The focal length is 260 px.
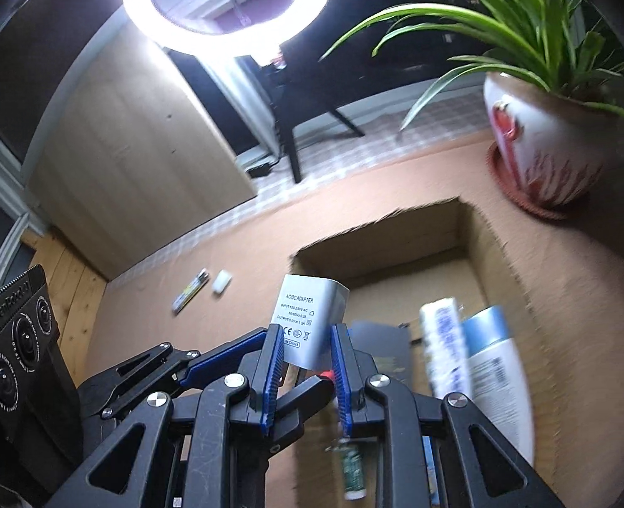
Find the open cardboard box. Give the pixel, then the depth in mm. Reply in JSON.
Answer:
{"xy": [464, 242], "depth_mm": 218}

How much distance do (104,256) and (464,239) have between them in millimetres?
767

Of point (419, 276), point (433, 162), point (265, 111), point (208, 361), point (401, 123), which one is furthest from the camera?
point (265, 111)

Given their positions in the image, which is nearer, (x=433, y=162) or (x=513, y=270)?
(x=513, y=270)

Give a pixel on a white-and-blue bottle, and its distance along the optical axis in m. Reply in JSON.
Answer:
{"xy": [499, 376], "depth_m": 0.126}

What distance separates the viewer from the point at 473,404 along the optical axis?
60 mm

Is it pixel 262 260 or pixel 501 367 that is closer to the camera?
pixel 501 367

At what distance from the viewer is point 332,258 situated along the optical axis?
242 mm

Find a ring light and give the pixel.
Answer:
(225, 13)

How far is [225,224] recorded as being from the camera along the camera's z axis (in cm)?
44.2

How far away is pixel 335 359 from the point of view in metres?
0.10

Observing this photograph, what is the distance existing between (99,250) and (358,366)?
719 mm

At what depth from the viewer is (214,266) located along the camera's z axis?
0.39 metres

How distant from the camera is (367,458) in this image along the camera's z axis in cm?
15.6

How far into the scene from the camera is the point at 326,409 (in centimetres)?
18.8

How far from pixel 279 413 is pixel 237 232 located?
1.138 ft

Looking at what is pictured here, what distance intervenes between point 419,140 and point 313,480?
1.482ft

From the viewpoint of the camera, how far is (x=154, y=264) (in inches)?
19.59

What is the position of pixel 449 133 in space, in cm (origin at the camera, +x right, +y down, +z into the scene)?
(21.8, -19.3, 33.3)

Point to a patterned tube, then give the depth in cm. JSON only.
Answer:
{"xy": [444, 346], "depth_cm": 14.1}

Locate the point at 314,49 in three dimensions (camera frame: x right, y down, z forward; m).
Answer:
(0.008, -0.390, 0.379)
